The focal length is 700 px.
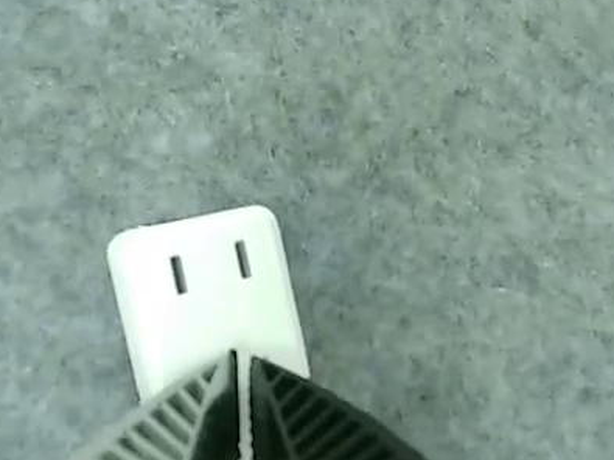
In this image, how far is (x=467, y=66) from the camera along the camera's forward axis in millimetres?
193

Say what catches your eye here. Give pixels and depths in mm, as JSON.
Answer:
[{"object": "white socket block", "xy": [204, 291], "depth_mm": 143}]

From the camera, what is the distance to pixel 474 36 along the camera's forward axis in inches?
7.76

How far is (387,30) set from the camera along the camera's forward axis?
18.7 cm

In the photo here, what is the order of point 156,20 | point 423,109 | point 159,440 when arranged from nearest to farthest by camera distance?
point 159,440 → point 156,20 → point 423,109

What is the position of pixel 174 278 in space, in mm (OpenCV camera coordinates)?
(-27, 10, 141)

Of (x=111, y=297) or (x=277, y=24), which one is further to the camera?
(x=277, y=24)

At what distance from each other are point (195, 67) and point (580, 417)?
12.9cm

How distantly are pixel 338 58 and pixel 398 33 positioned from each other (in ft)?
0.068

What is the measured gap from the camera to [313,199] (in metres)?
0.166

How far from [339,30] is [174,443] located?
0.386 feet

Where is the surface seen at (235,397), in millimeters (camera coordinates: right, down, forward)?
(-13, 29, 122)

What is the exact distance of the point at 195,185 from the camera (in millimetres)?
156

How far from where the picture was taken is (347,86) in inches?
7.00

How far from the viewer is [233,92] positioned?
16.6cm

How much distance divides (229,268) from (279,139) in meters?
0.038

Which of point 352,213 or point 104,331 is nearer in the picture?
point 104,331

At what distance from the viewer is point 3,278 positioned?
0.137 meters
